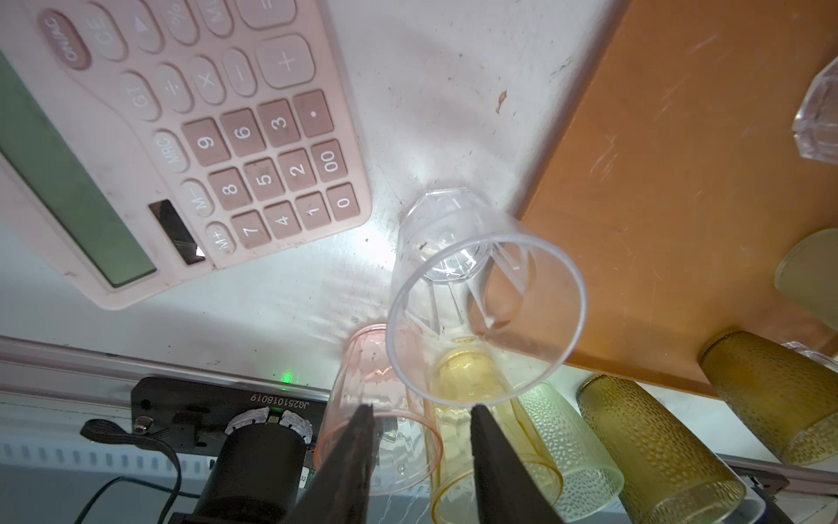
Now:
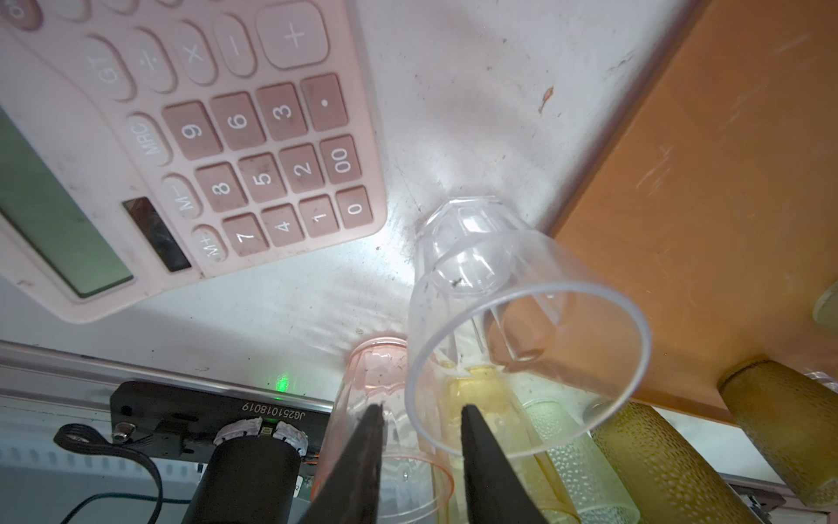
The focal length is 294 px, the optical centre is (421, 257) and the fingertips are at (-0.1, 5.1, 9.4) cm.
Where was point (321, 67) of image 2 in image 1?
[309, 85]
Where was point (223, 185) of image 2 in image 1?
[231, 186]
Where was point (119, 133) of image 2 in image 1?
[147, 146]
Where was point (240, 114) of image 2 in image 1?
[245, 126]
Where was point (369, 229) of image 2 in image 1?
[358, 220]
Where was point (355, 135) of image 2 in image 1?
[340, 139]
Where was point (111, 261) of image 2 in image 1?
[139, 256]
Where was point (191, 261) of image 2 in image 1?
[205, 255]
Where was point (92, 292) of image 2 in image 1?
[122, 283]
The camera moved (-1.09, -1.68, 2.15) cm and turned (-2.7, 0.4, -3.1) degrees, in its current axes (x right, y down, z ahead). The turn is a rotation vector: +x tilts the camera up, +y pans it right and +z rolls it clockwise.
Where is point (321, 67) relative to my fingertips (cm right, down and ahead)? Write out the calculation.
Same point in image 1: (309, 85)
Lens distortion: small
With the camera's turn undone = (309, 85) rotated by (2.7, -0.4, 3.1) degrees = (313, 59)
Disparity in x = 313 - 321 = -8 px, too small to triangulate
Depth ~ 11.4 cm
Right of the camera ~ -3.9 cm
Down from the camera ~ -6.9 cm
Offset = (right, down, depth) - fingertips = (-3.9, -6.9, 11.4) - (-0.1, 5.1, 9.4) = (-3.8, -12.0, 2.0) cm
Would closing now pinch that exact spot? no
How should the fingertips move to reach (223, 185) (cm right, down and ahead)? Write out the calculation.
Same point in image 1: (231, 186)
Lens distortion: small
With the camera's turn undone = (231, 186) rotated by (2.7, -0.4, 3.1) degrees = (230, 160)
Disparity in y = 160 - 185 = -25 px
Pixels from centre = 160 - 257 = -97 px
Depth = (focal length * move down - pixels from centre * move ahead) / disparity = (294 * (-1.68) - (-97) * 2.15) / (-25) = (-493.92 - (-208.55)) / (-25) = -285.37 / (-25) = 11.4 cm
Right of the camera ~ -7.7 cm
Down from the camera ~ -2.6 cm
Offset = (right, down, depth) - fingertips = (-7.7, -2.6, 11.4) - (-0.1, 5.1, 9.4) = (-7.6, -7.7, 2.0) cm
Would closing now pinch that exact spot? no
